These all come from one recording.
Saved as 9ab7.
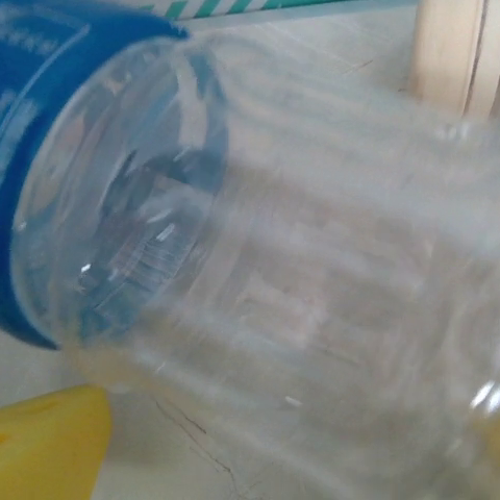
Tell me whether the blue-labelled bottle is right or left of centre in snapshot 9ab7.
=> Right.
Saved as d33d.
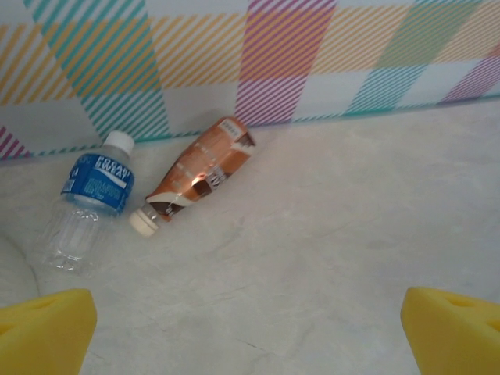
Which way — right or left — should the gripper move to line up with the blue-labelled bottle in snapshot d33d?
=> Left.
